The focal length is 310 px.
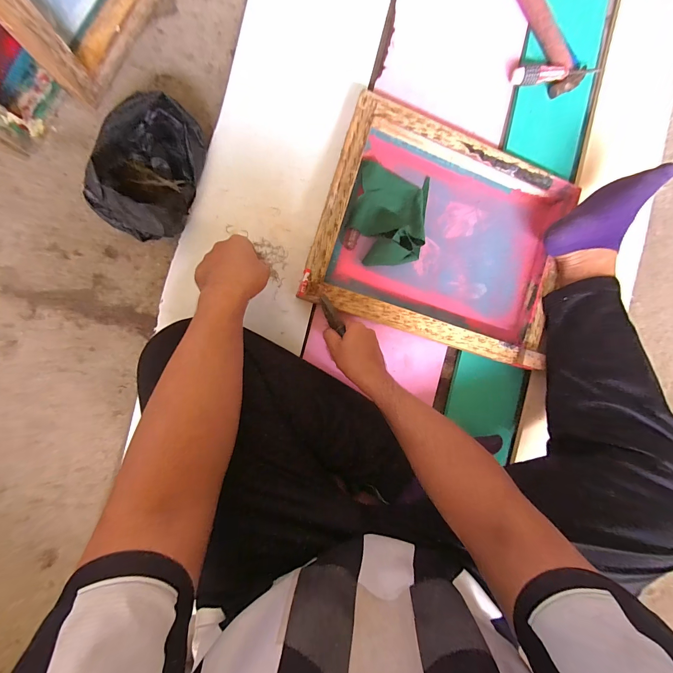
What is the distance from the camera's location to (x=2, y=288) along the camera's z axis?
47.5 centimetres

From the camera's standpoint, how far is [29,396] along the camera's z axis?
477 millimetres

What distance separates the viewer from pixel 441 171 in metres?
0.592

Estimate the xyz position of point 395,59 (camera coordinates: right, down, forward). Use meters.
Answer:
(0.107, -0.501, 0.563)

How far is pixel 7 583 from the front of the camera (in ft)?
1.570

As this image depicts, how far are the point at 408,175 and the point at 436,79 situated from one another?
0.613ft

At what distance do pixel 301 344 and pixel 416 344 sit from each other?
0.706 ft

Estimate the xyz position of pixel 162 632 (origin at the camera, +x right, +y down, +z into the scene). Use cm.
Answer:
(-11.5, 19.7, 20.7)

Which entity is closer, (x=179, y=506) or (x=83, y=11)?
(x=179, y=506)

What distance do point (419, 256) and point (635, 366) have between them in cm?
38.0

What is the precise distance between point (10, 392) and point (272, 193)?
0.507 metres

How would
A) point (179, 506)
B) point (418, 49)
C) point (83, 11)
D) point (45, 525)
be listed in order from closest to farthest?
point (179, 506) < point (83, 11) < point (45, 525) < point (418, 49)

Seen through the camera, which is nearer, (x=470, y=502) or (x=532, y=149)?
(x=470, y=502)

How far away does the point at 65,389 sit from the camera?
19.38 inches

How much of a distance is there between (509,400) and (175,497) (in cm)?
61.3

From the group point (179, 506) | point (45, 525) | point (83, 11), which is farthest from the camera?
point (45, 525)

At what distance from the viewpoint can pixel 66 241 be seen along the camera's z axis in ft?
1.604

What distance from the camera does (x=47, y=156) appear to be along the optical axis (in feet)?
1.578

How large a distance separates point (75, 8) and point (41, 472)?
0.665m

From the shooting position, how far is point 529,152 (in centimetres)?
63.1

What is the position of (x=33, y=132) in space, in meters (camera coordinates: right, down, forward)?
(-0.441, -0.297, 0.454)

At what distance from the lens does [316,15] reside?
0.544 meters

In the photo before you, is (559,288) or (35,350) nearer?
(35,350)
